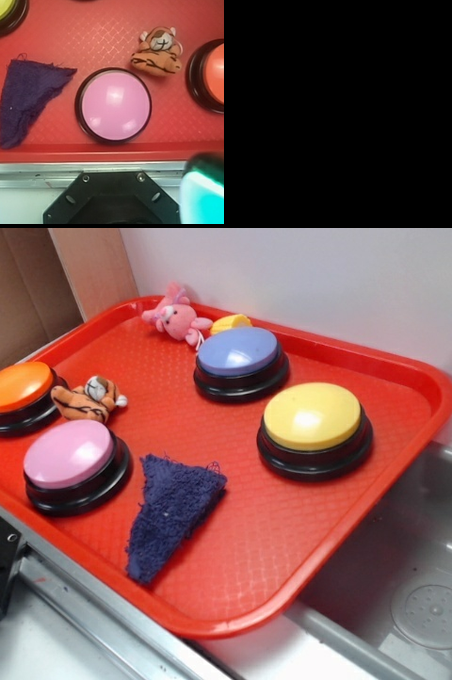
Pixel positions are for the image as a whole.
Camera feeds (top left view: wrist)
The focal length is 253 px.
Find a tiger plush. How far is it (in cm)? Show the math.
Pixel: (158, 53)
Edge pixels: (156, 27), (156, 75)
Span in pixels = 75 - 27 = 48 px
Physical span ≈ 5.2 cm
Distance from the camera = focal length · physical span / span in pixels = 253 · 5.2 / 48 = 27.4 cm
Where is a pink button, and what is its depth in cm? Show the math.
Pixel: (114, 105)
Edge pixels: (75, 105), (151, 105)
Span in pixels = 151 - 75 = 76 px
Physical span ≈ 7.9 cm
Distance from the camera = focal length · physical span / span in pixels = 253 · 7.9 / 76 = 26.3 cm
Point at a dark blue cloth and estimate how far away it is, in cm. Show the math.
Pixel: (26, 100)
Edge pixels: (4, 82), (41, 112)
Span in pixels = √((41 - 4)² + (112 - 82)²) = 48 px
Physical span ≈ 5.2 cm
Distance from the camera = focal length · physical span / span in pixels = 253 · 5.2 / 48 = 27.4 cm
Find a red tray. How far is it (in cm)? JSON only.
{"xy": [202, 1], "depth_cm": 30.0}
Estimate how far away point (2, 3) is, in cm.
26.4
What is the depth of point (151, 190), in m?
0.27
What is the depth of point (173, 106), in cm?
29.3
